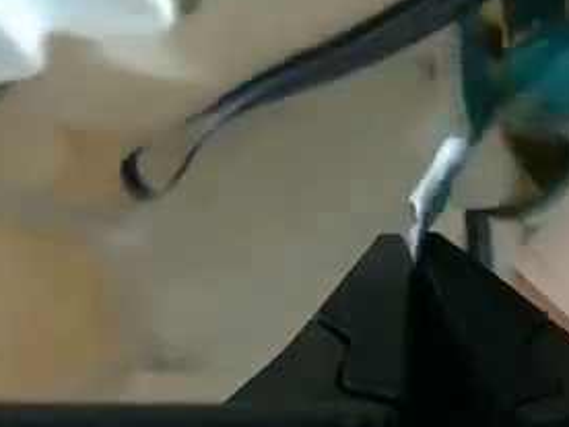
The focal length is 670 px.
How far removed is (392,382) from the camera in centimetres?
6.3

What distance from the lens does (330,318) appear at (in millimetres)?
76

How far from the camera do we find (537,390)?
0.194ft

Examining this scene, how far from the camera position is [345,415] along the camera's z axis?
0.121 feet

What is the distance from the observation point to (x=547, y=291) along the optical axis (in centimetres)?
22.9

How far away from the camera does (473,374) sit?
69 mm
